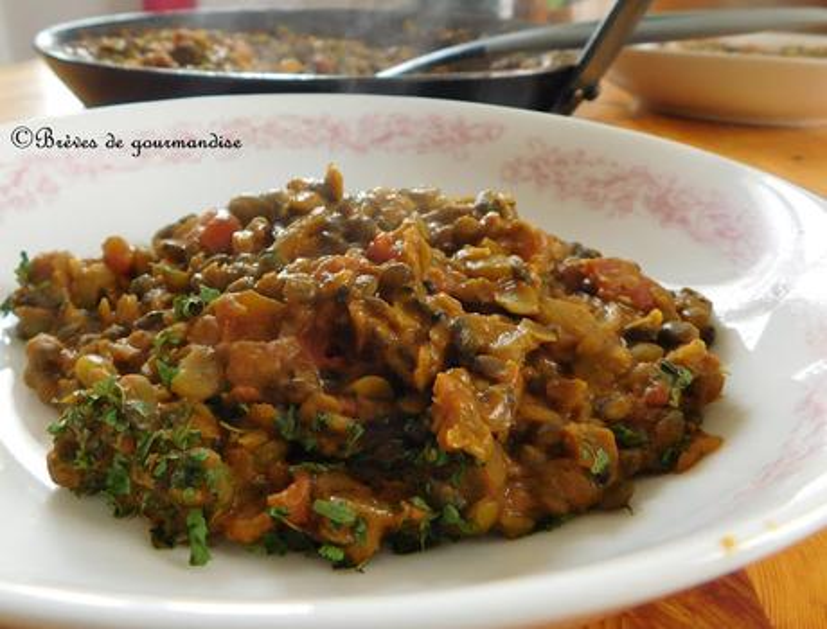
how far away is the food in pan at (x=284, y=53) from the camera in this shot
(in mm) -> About 696 millimetres
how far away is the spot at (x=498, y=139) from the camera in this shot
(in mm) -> About 477 millimetres
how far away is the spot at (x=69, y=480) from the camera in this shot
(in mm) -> About 321 millimetres
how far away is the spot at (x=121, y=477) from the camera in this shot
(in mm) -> About 315 millimetres
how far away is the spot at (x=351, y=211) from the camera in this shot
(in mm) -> About 372 millimetres
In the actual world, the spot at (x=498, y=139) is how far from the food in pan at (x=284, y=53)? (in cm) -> About 24.8 centimetres
